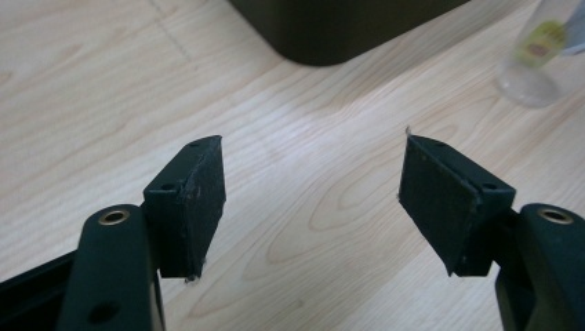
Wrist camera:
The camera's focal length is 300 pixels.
Q1. From where this photo was taken, how far away is the surface at x=153, y=91? Measure in cm.
A1. 20.9 cm

Q2. From where this photo was taken, how far away is the surface at x=228, y=283? Measure in cm.
A2. 15.2 cm

Q3. From where this photo was taken, how far away is the surface at x=316, y=33? Measure in cm.
A3. 19.9 cm

Q4. From where this photo was taken, how far away is the surface at x=178, y=21? Measure in cm.
A4. 24.6 cm

Q5. From where this photo was taken, how far away is the surface at x=582, y=155? Measure in cm.
A5. 19.5 cm

